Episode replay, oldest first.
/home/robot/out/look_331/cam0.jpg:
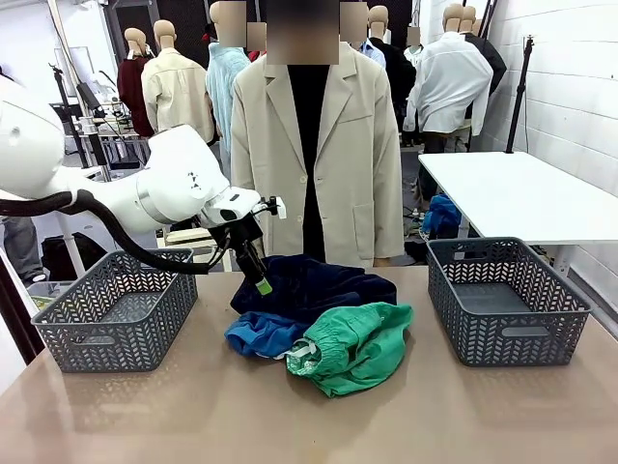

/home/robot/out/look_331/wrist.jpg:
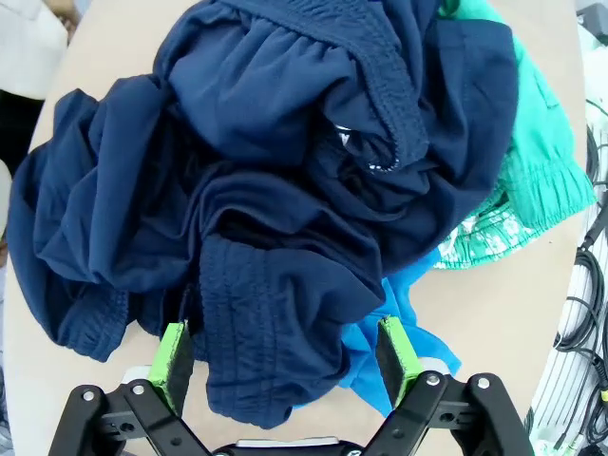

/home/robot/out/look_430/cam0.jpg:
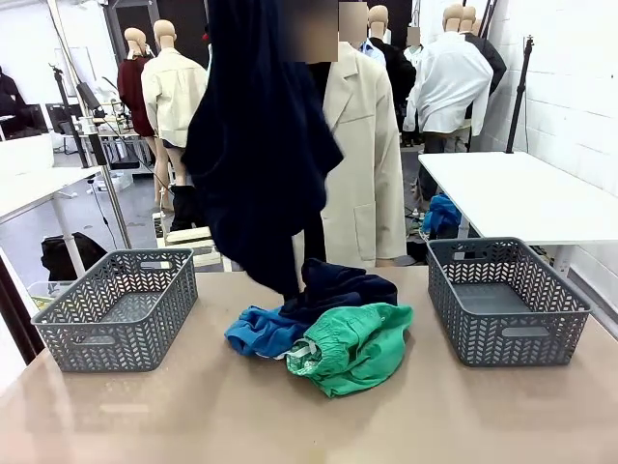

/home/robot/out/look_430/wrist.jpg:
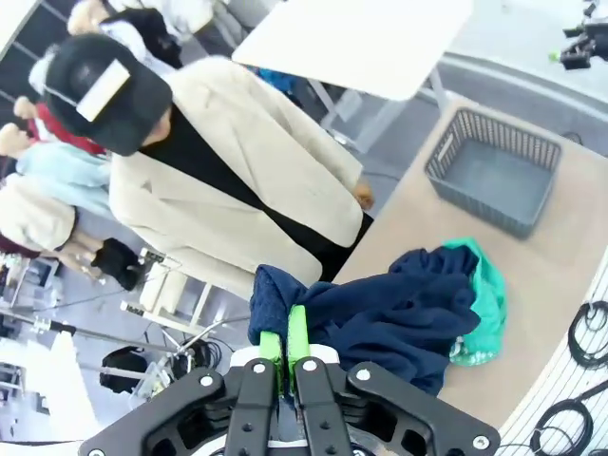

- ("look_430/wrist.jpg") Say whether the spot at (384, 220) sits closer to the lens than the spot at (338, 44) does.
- yes
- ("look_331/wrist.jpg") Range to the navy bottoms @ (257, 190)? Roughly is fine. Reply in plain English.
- Roughly 168 mm from the viewpoint.
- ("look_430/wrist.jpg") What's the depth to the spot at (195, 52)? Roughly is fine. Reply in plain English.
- Around 3880 mm.
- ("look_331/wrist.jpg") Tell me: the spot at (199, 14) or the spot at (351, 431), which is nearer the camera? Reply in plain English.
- It's the spot at (199, 14).
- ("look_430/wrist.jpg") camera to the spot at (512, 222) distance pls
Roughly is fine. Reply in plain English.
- It's about 676 mm away.
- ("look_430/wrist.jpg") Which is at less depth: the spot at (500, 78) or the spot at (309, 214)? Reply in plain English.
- The spot at (309, 214), it seems.
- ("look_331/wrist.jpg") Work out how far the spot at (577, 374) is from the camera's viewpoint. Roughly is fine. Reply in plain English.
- I'd estimate 464 mm.
